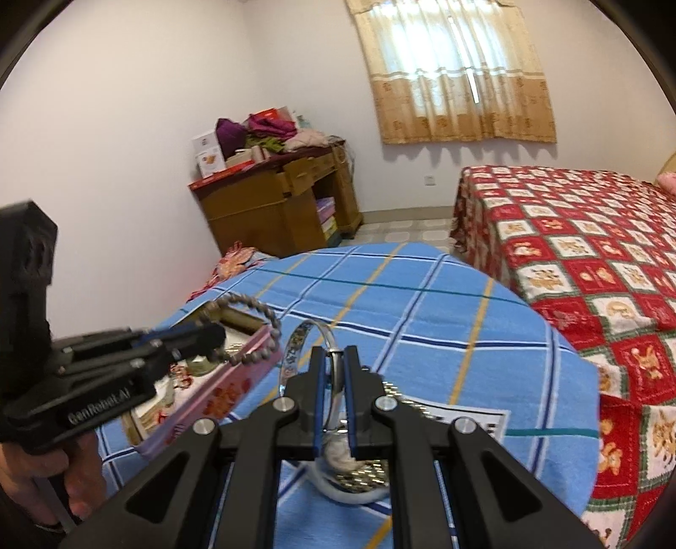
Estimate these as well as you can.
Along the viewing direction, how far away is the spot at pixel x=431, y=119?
156.9 centimeters
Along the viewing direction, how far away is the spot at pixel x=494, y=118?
131.8 centimeters
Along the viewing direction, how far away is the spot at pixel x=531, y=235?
37.5 centimeters
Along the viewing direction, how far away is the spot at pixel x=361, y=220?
230.5 centimeters
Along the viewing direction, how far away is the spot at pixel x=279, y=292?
40.1 centimeters
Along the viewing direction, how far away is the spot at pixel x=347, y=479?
14.0 centimeters
